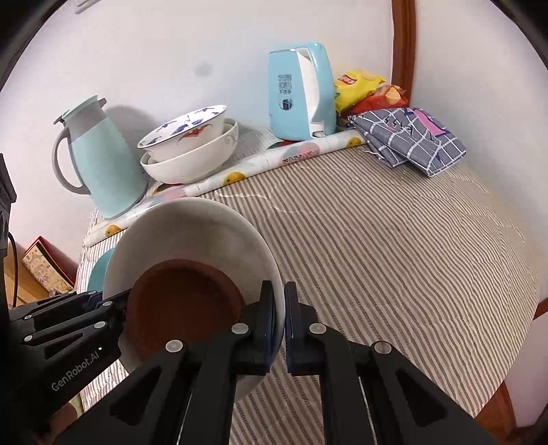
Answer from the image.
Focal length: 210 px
The surface at (432,117) has a depth from the camera of 37.2 cm.
The distance between the lens and the surface at (189,136) is 27.3 cm.
Measured in 3D, the distance from the surface at (432,117) to the surface at (127,268) is 64.6 cm.
The vector from the surface at (266,280) to the surface at (425,202) has a length of 31.6 cm.
From where the picture was taken, the surface at (168,114) is about 36.2 cm away.
The actual distance between the surface at (338,173) and the surface at (189,136) is close to 24.9 cm.
The estimated depth of the surface at (425,202) from the camera is 28.5 cm.
Of the surface at (266,280) and the surface at (338,173), the camera is closer to the surface at (266,280).
